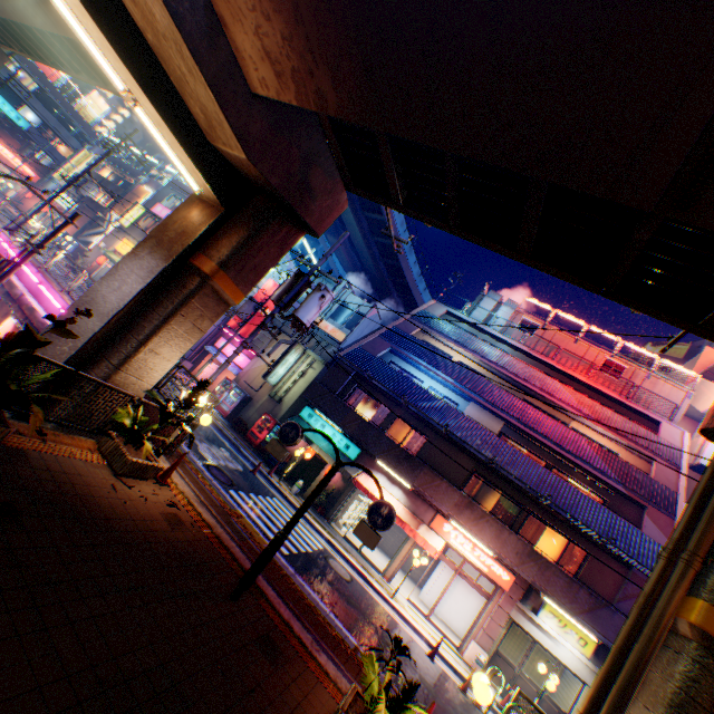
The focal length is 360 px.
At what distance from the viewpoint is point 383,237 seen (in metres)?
41.8

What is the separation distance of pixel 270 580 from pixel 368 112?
1003 cm

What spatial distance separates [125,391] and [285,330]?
17916 mm

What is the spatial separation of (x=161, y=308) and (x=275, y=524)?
29.0 ft

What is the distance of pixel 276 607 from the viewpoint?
24.5 ft

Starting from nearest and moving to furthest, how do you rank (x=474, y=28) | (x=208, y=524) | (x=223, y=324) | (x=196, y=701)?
(x=474, y=28), (x=196, y=701), (x=208, y=524), (x=223, y=324)

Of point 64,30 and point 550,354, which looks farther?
point 550,354

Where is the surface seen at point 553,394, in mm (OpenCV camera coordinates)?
(11979, 2274, 21719)

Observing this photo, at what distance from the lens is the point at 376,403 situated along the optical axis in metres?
21.3

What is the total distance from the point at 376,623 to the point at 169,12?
53.2 ft

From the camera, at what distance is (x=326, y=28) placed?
491 cm

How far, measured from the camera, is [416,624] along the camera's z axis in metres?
14.6

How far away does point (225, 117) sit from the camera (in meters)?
6.91

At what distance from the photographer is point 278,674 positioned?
5848 mm

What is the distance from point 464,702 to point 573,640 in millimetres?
5784

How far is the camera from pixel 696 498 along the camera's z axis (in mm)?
5691

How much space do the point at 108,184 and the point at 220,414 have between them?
1469 inches

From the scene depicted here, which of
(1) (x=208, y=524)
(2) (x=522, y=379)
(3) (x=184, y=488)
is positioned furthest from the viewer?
(2) (x=522, y=379)

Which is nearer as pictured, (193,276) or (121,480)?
(121,480)

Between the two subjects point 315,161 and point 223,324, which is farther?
point 223,324

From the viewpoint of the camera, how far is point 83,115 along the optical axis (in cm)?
5478

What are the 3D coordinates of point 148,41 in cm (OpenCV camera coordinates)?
(-382, -579, 656)

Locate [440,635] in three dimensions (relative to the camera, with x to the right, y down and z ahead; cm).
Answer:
(361, 1208, 1549)
